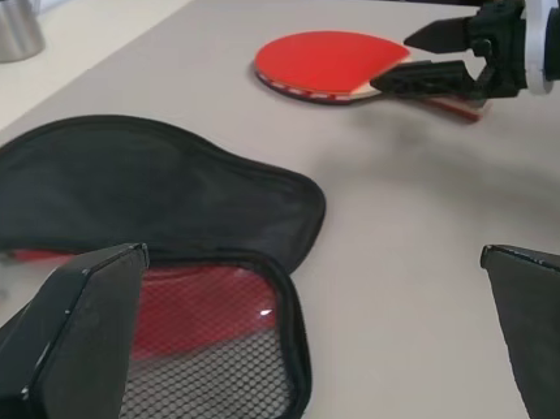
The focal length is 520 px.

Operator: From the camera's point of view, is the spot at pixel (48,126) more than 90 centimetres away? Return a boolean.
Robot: false
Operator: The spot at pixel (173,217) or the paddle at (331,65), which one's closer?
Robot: spot at pixel (173,217)
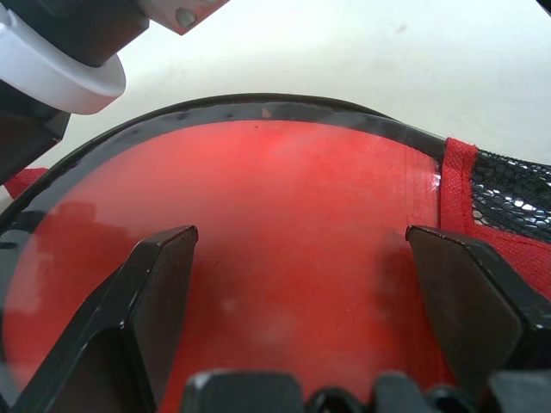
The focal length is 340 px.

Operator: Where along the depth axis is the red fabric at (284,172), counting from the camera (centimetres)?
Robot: 13.3
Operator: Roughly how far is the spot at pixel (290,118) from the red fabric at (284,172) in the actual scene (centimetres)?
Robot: 3.6
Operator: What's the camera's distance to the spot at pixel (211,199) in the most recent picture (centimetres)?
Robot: 12.9
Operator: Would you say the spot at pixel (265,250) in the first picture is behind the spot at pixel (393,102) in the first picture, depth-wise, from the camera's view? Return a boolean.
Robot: false
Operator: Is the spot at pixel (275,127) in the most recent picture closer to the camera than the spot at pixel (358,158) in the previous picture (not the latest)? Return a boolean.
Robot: true
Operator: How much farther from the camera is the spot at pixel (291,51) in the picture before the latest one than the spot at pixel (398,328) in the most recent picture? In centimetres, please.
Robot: 49.9
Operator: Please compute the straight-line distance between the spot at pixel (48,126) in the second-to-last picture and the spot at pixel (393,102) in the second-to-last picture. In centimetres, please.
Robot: 32.4
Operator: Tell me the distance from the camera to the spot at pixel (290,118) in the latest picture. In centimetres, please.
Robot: 15.6
